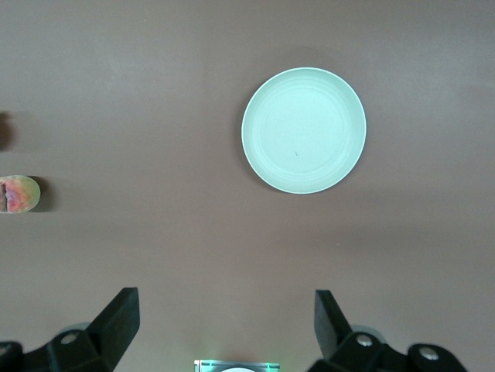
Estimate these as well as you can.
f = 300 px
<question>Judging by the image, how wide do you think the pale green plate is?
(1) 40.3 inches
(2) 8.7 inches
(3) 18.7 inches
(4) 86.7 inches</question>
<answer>(2)</answer>
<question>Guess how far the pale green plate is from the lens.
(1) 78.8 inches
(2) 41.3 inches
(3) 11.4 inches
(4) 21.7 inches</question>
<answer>(4)</answer>
